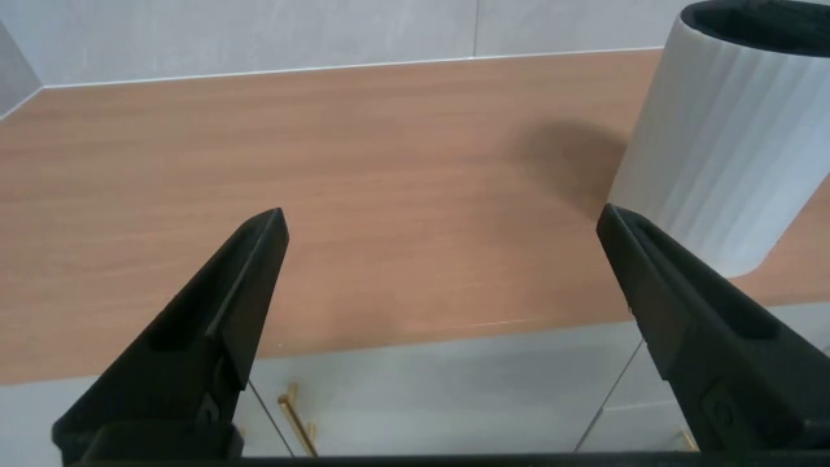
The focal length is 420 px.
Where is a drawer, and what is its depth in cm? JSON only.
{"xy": [502, 395], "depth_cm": 46.0}
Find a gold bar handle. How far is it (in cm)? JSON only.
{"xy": [304, 430], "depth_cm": 43.8}
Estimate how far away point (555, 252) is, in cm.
40.7
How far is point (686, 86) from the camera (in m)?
0.310
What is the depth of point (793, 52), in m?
0.256
